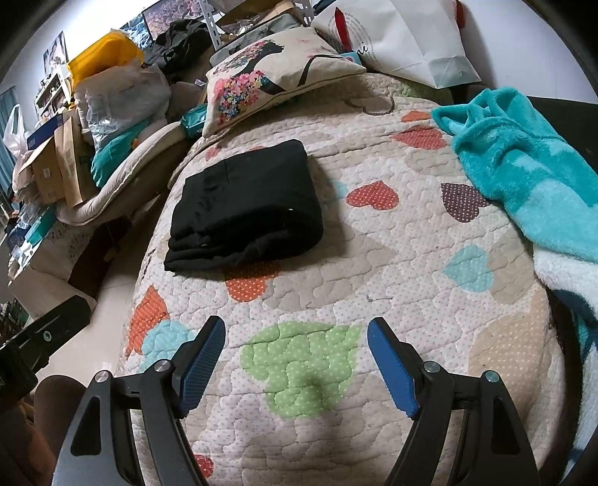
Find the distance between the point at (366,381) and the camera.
Estimated at 141 millimeters.
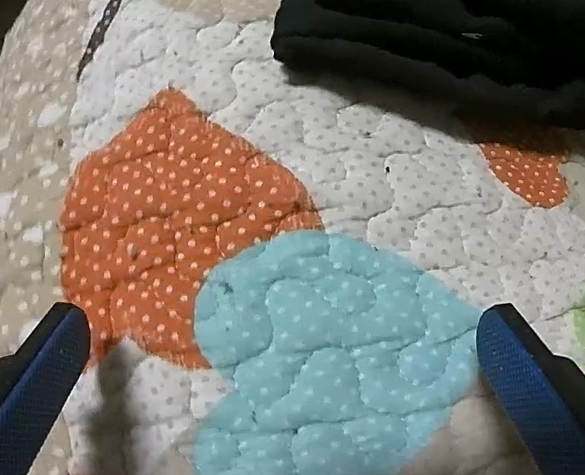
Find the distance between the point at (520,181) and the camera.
Estimated at 170 millimeters.
